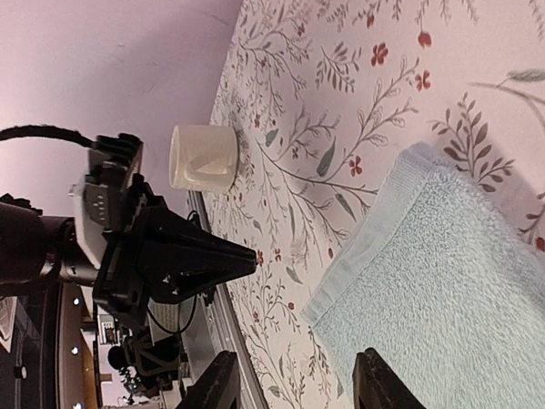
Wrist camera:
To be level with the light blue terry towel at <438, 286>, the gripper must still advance 0.042 m.
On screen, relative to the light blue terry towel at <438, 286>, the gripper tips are lower.
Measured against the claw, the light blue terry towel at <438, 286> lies right.
